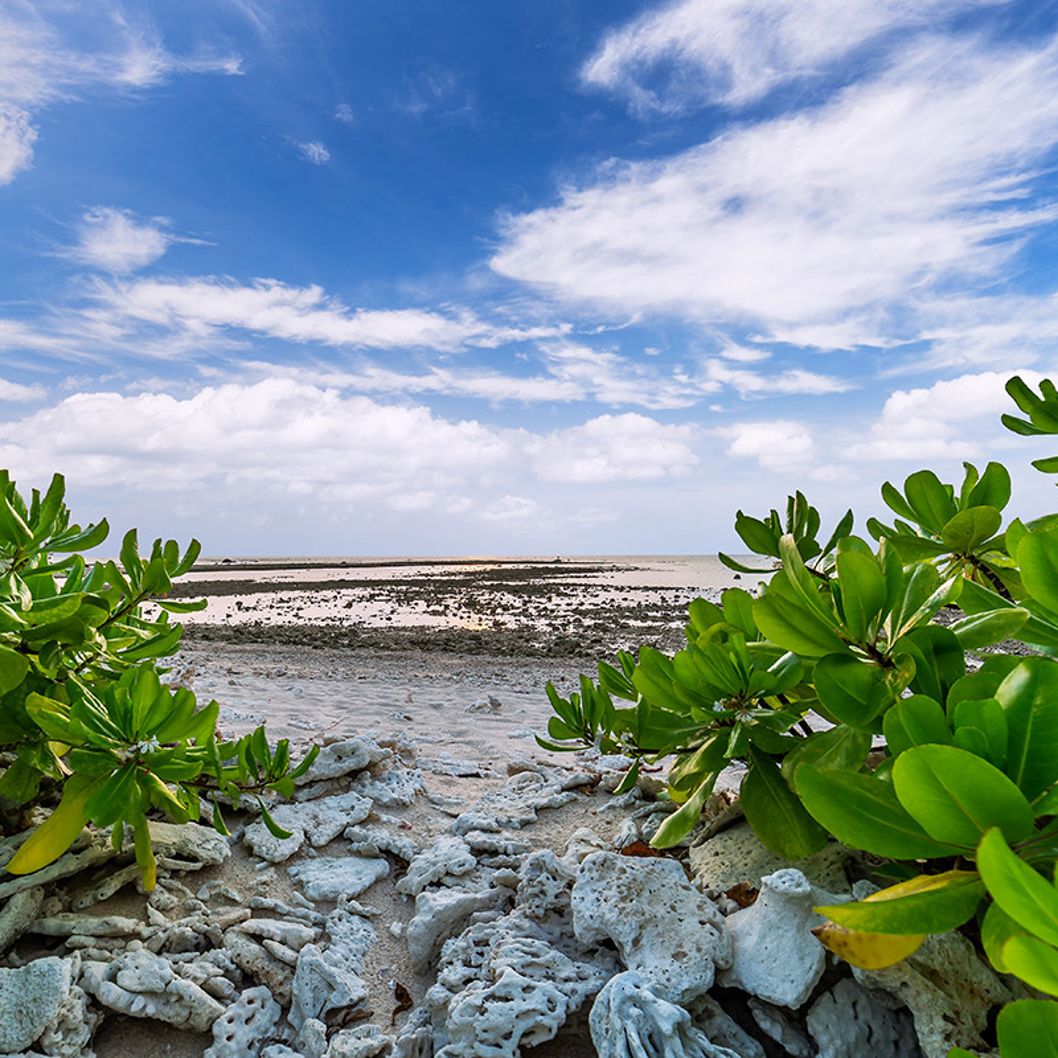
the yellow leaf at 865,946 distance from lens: 32.7 inches
